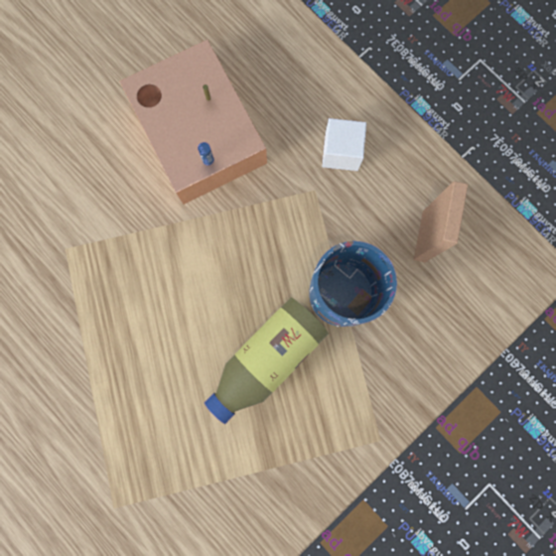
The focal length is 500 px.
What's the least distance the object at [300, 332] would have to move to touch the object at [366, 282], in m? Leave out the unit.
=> 0.006
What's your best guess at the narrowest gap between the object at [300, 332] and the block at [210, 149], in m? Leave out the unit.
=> 0.146
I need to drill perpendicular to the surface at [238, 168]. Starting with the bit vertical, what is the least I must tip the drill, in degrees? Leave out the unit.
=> 90
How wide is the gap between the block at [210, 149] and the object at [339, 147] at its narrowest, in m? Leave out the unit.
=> 0.061
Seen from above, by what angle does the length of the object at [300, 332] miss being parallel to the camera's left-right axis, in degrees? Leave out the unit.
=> 46
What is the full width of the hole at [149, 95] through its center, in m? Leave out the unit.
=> 0.026
